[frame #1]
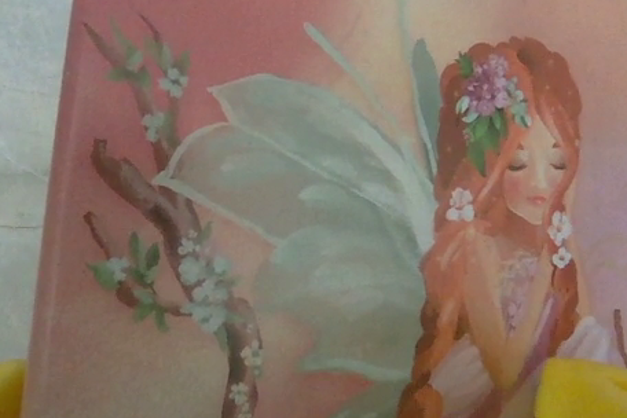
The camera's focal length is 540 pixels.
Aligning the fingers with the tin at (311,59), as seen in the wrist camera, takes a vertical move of 5.4 cm up.
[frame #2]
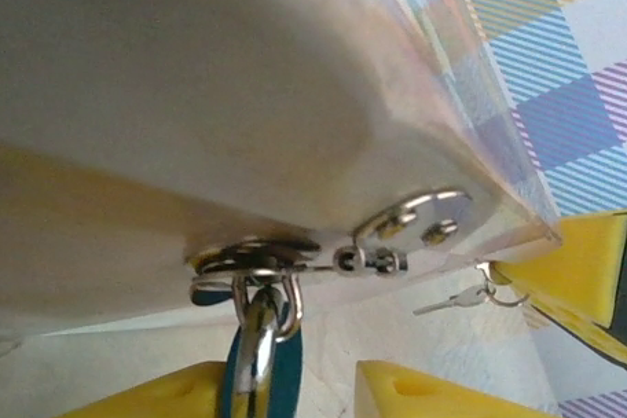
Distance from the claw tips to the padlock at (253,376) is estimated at 2.0 cm.
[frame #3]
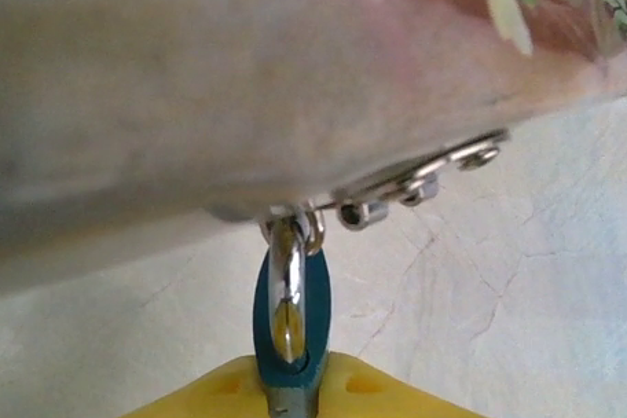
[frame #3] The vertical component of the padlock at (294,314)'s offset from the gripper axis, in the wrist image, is 2.7 cm up.
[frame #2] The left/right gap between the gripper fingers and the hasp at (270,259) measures 0.4 cm to the left.
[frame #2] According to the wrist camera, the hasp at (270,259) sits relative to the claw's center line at 2.6 cm up.
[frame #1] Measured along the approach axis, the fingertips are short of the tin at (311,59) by 0.9 cm.
